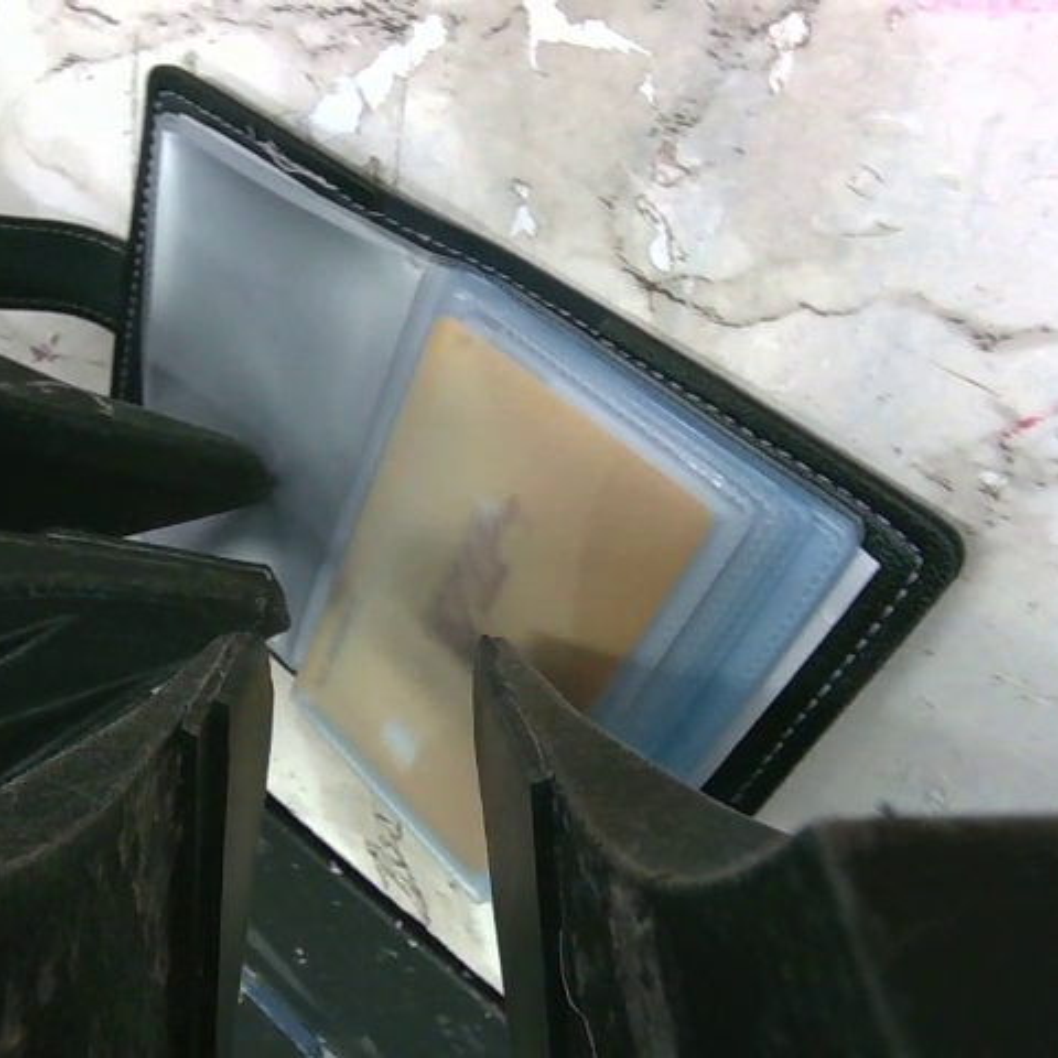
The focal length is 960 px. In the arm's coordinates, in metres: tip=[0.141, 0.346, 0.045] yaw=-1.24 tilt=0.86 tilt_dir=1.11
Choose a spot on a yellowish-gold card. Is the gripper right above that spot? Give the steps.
Yellowish-gold card: pixel (521, 532)
Going straight down, the gripper lands at: (467, 606)
Offset right in the image ≈ 0.011 m
Offset up in the image ≈ 0.016 m
Image right, in the arm's axes = (cos(yaw), sin(yaw)) = (cos(-1.24), sin(-1.24)) = (0.325, -0.946)
Image up, in the arm's axes = (-sin(yaw), cos(yaw)) = (0.946, 0.325)
Move = offset right × image right + offset up × image up = 0.011 × (0.325, -0.946) + 0.016 × (0.946, 0.325) = (0.019, -0.005) m
New position = tip + move = (0.141, 0.346) + (0.019, -0.005) = (0.160, 0.341) m
Distance to move = √(0.019² + (-0.005)²) = 0.01965 m
Lined up (within 0.02 m)? 0.01965 < 0.02, so yes
